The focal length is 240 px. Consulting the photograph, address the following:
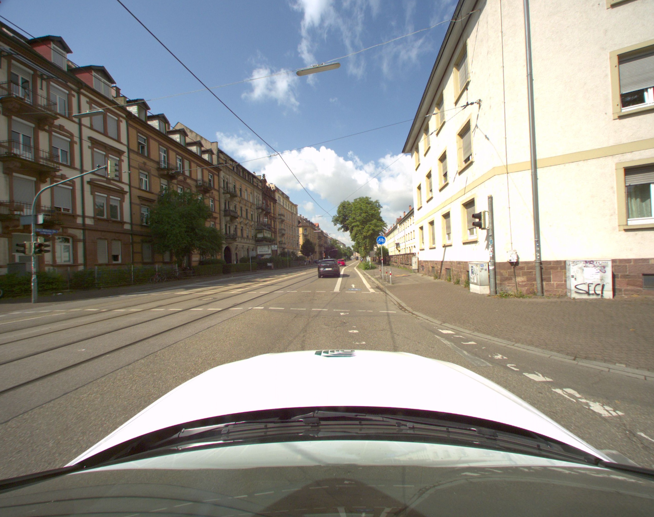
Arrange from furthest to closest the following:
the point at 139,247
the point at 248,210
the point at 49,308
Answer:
1. the point at 248,210
2. the point at 139,247
3. the point at 49,308

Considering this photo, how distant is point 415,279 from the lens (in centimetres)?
1402

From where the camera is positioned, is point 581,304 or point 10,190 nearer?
point 581,304

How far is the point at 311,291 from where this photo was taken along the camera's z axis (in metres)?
11.3

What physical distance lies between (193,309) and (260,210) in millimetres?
45556

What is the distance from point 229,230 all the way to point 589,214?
41810 mm

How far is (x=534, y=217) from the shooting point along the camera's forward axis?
731 centimetres

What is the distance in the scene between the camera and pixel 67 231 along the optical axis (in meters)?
18.2

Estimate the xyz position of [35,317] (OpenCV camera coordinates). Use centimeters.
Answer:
(-950, 190, 785)

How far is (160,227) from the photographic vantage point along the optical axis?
21247 millimetres

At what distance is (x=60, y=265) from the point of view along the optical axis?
1768cm

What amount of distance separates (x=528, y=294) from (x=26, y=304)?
68.4 ft

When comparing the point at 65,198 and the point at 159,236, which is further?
the point at 159,236

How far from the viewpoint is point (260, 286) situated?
48.5 feet

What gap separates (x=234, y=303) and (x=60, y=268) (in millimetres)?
18358

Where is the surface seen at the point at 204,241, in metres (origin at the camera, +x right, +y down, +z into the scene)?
(-12.44, -1.52, 23.93)

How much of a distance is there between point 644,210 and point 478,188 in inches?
161

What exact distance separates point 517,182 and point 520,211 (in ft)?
2.94

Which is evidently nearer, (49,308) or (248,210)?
(49,308)

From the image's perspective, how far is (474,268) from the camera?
876cm

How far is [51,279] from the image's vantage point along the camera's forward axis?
14.4 m

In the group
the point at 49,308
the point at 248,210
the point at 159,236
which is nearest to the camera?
the point at 49,308

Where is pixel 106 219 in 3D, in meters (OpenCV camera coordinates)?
(-19.11, -3.14, 20.78)
